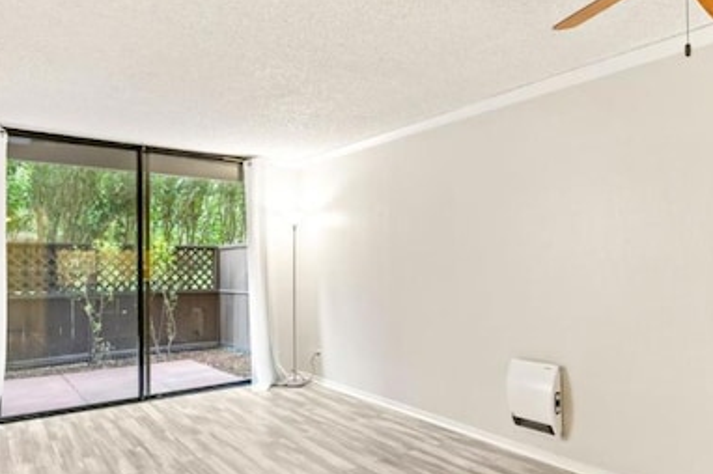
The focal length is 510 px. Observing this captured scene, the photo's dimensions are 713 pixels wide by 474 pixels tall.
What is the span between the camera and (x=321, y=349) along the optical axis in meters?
5.50

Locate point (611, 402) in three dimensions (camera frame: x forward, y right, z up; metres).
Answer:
(3.07, 1.54, -1.01)

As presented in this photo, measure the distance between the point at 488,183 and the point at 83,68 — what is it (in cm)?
276

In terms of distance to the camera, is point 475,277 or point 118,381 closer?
point 475,277

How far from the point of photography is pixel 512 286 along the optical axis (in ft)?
11.9

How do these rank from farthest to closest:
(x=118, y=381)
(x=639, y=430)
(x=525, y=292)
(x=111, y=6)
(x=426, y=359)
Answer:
1. (x=118, y=381)
2. (x=426, y=359)
3. (x=525, y=292)
4. (x=639, y=430)
5. (x=111, y=6)

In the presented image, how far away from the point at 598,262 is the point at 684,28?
1326 millimetres

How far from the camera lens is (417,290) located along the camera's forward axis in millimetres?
4364

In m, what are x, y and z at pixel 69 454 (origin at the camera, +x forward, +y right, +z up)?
(3.48, -2.02, -1.54)

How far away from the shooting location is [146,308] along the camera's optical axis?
196 inches

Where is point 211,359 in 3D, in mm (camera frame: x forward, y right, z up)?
(5811, -1677, -1428)

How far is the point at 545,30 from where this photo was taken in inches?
110

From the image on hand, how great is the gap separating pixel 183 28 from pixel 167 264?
10.2 feet

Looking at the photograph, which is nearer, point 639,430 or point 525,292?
point 639,430

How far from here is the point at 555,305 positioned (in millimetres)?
3385

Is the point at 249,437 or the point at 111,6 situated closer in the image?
the point at 111,6

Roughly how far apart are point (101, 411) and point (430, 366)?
9.68 ft

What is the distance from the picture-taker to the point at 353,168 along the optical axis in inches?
203

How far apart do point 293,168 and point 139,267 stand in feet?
6.75

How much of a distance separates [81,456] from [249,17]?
3.07 metres

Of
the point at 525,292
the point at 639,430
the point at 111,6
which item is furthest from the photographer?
the point at 525,292

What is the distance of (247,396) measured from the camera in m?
5.01

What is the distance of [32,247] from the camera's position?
177 inches
